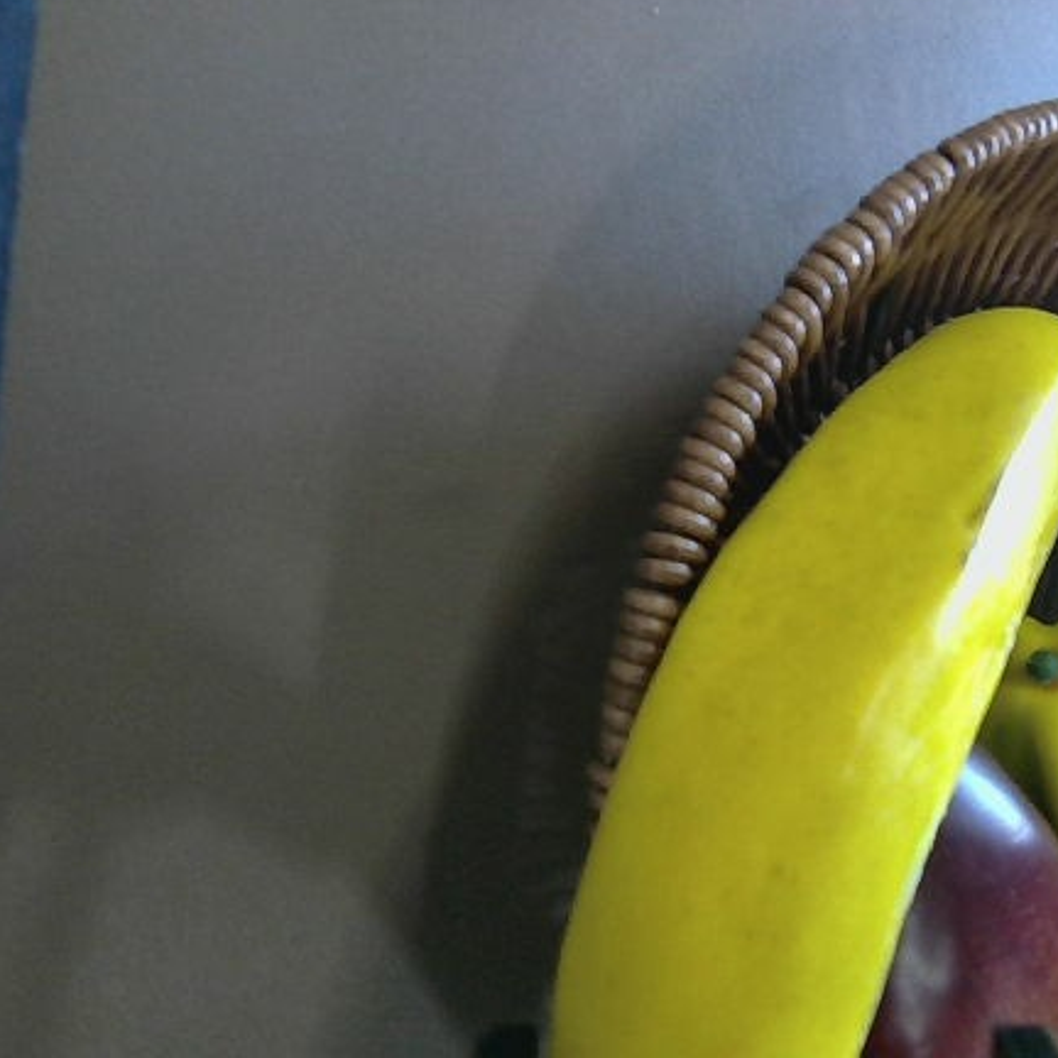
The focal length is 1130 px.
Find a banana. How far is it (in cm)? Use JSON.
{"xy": [831, 672], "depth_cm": 13.6}
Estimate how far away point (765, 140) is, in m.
0.214
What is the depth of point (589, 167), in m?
0.194
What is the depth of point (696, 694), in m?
0.138
